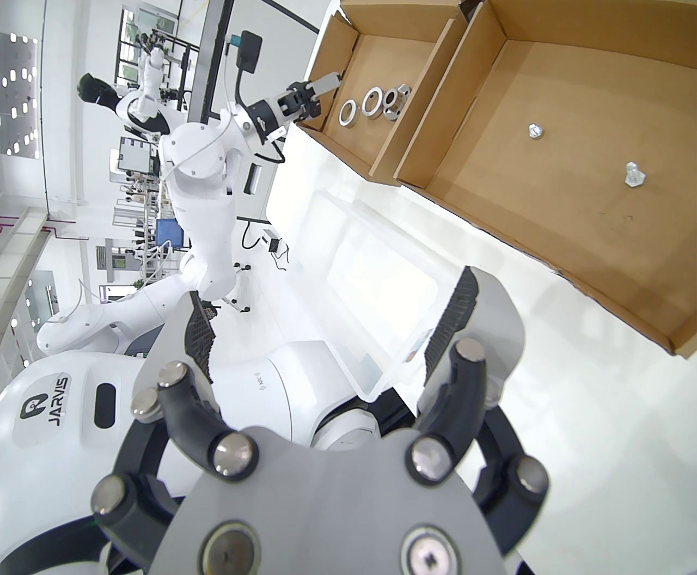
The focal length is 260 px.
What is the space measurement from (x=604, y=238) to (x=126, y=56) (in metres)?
6.363

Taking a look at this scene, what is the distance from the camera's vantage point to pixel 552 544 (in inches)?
9.54

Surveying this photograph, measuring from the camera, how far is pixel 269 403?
0.447 m

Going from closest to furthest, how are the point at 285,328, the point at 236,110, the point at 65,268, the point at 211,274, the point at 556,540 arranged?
the point at 556,540 → the point at 236,110 → the point at 211,274 → the point at 285,328 → the point at 65,268

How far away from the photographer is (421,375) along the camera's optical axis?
39.2 centimetres

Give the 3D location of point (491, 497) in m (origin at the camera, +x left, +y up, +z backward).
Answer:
(-0.042, -0.057, -0.063)

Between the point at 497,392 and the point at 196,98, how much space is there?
115.0cm

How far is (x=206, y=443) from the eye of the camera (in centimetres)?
6.2

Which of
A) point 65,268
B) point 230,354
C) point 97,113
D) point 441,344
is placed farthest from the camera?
point 65,268

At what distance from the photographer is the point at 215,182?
0.419m

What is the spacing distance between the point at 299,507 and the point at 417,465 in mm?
26

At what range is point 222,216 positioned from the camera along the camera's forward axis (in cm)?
46.2

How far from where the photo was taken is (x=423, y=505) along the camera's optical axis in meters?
0.051

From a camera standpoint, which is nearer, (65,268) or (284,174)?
(284,174)

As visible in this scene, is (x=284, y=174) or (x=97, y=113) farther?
(x=97, y=113)

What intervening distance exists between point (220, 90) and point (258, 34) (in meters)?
0.204

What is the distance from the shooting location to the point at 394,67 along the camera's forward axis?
1.424ft

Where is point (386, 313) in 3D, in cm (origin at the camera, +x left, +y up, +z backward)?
(-8.9, -5.8, -44.3)

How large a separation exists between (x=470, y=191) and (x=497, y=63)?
0.162 m

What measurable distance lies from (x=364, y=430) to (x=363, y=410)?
0.150 feet

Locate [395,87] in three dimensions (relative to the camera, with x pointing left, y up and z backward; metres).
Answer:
(-0.107, 0.333, -0.435)

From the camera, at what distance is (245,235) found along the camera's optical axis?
3.210 meters

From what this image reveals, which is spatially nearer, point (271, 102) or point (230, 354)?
point (271, 102)
